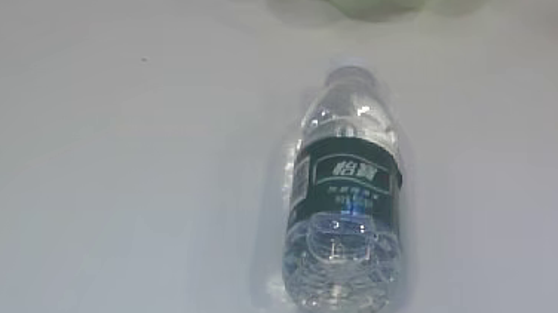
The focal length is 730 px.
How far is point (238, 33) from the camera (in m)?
0.548
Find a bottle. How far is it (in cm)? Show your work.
Location: (343, 248)
Opposite edges: (291, 193), (398, 193)
Size in pixels = 398 - 291 = 107 px
Real size ≈ 5.7 cm
Distance from the camera = focal length · real size / size in pixels = 730 · 5.7 / 107 = 38.9 cm
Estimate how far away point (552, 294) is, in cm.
40.0
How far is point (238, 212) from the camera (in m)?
0.440
